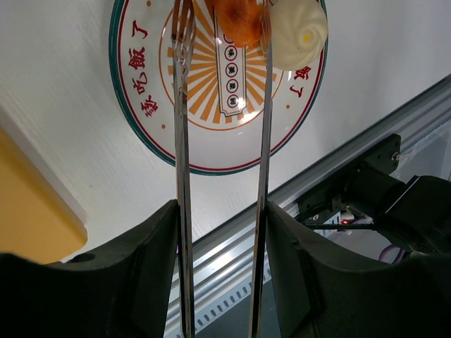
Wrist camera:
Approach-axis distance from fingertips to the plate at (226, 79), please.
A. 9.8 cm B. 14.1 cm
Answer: B.
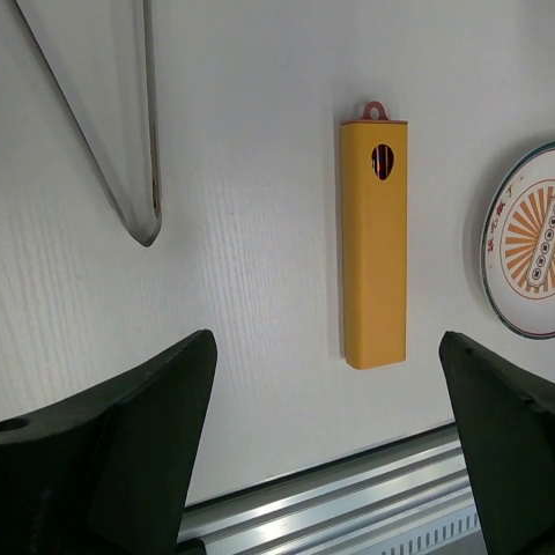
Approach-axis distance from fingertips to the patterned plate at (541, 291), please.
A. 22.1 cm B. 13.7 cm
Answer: A.
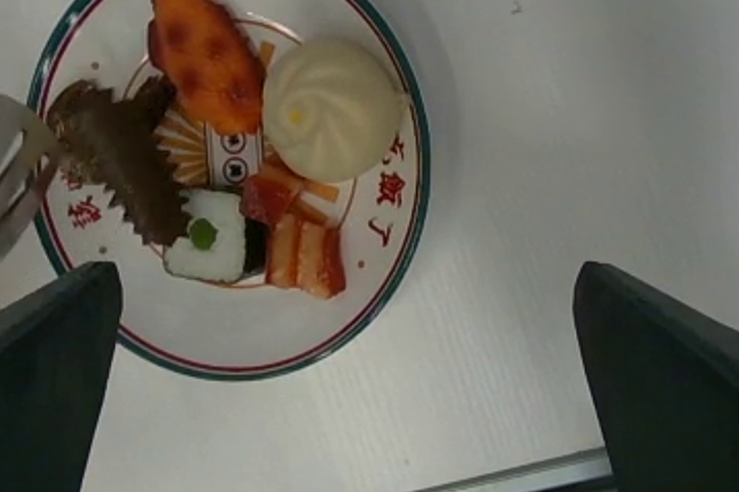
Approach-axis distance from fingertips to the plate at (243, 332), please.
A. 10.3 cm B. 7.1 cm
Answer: A.
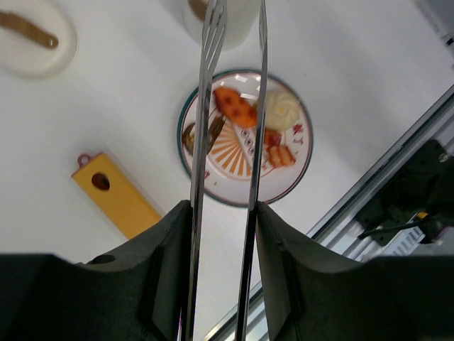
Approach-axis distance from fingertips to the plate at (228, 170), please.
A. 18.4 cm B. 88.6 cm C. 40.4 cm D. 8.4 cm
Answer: A.
